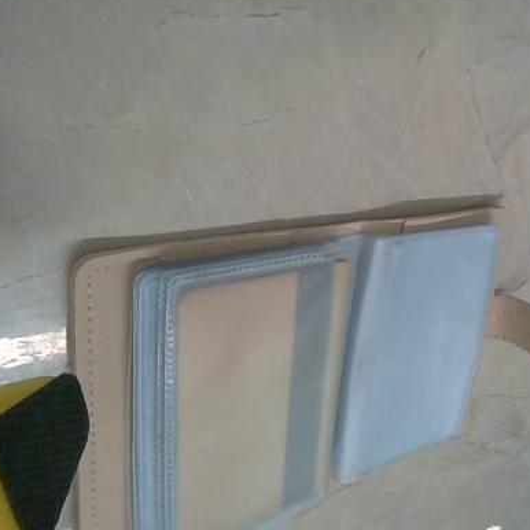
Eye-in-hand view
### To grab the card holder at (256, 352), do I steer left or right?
left

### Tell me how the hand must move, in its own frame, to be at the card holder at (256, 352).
left 0.026 m, down 0.034 m and forward 0.053 m

